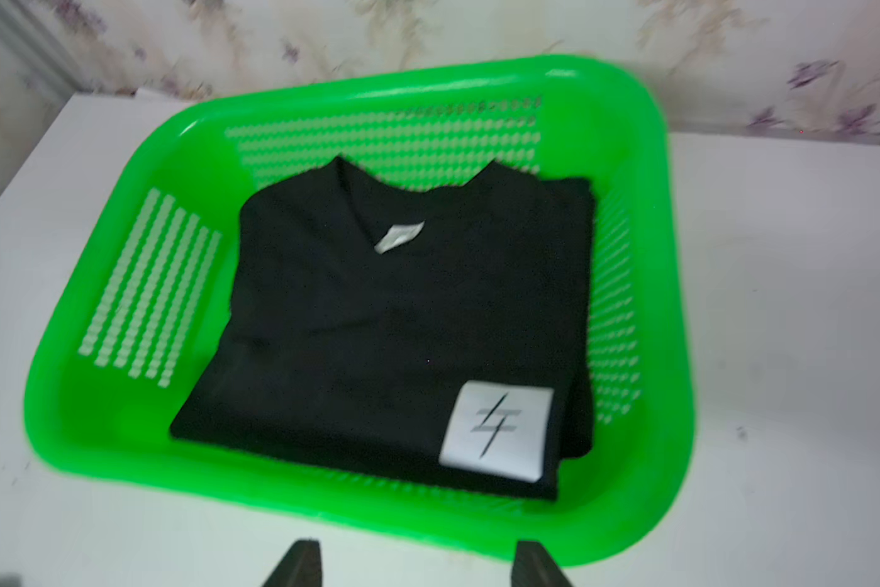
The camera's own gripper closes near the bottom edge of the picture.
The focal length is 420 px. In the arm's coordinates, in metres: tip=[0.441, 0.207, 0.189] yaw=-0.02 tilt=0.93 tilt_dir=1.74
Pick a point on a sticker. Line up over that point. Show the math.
Sticker: pixel (494, 441)
Going straight down, the gripper lands at: (462, 553)
Gap right in the picture ≈ 0.014 m
Gap up in the picture ≈ 0.045 m
Picture right, in the arm's axes = (cos(yaw), sin(yaw)) = (cos(-0.02), sin(-0.02)) = (1.000, -0.020)
Picture up, in the arm's axes = (-sin(yaw), cos(yaw)) = (0.020, 1.000)
Move = gap right × picture right + gap up × picture up = 0.014 × (1.000, -0.020) + 0.045 × (0.020, 1.000) = (0.015, 0.045) m
Target = tip + move = (0.441, 0.207) + (0.015, 0.045) = (0.456, 0.252) m
Distance to move = √(0.015² + 0.045²) = 0.047 m
Lined up to begin with (within 0.02 m)? 0.047 ≥ 0.02, so no
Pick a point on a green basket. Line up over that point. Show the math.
Green basket: pixel (556, 116)
Going straight down, the gripper lands at: (462, 553)
Gap right in the picture ≈ 0.068 m
Gap up in the picture ≈ 0.234 m
Picture right, in the arm's axes = (cos(yaw), sin(yaw)) = (cos(-0.02), sin(-0.02)) = (1.000, -0.020)
Picture up, in the arm's axes = (-sin(yaw), cos(yaw)) = (0.020, 1.000)
Move = gap right × picture right + gap up × picture up = 0.068 × (1.000, -0.020) + 0.234 × (0.020, 1.000) = (0.073, 0.233) m
Target = tip + move = (0.441, 0.207) + (0.073, 0.233) = (0.514, 0.440) m
Distance to move = √(0.073² + 0.233²) = 0.244 m
Lined up to begin with (within 0.02 m)? 0.244 ≥ 0.02, so no
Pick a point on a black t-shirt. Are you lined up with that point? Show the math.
Black t-shirt: pixel (363, 338)
Going straight down, the gripper lands at: (462, 553)
Gap right in the picture ≈ -0.072 m
Gap up in the picture ≈ 0.123 m
Picture right, in the arm's axes = (cos(yaw), sin(yaw)) = (cos(-0.02), sin(-0.02)) = (1.000, -0.020)
Picture up, in the arm's axes = (-sin(yaw), cos(yaw)) = (0.020, 1.000)
Move = gap right × picture right + gap up × picture up = -0.072 × (1.000, -0.020) + 0.123 × (0.020, 1.000) = (-0.070, 0.124) m
Target = tip + move = (0.441, 0.207) + (-0.070, 0.124) = (0.371, 0.331) m
Distance to move = √((-0.070)² + 0.124²) = 0.142 m
Lined up (within 0.02 m)? 0.142 ≥ 0.02, so no
